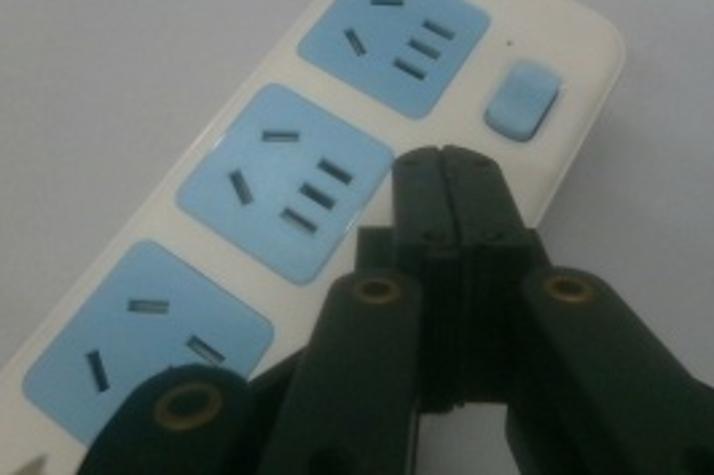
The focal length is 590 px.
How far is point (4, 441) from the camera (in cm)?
9.9
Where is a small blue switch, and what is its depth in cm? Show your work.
Position in the image: (522, 100)
Opposite edges: (501, 88), (545, 113)
Span in pixels = √((545 − 501)² + (113 − 88)²) = 51 px
Actual span ≈ 1.1 cm
Depth = focal length × actual span ÷ span in pixels = 590 × 1.1 ÷ 51 = 12.7 cm
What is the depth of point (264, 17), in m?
0.171
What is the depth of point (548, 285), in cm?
7.1
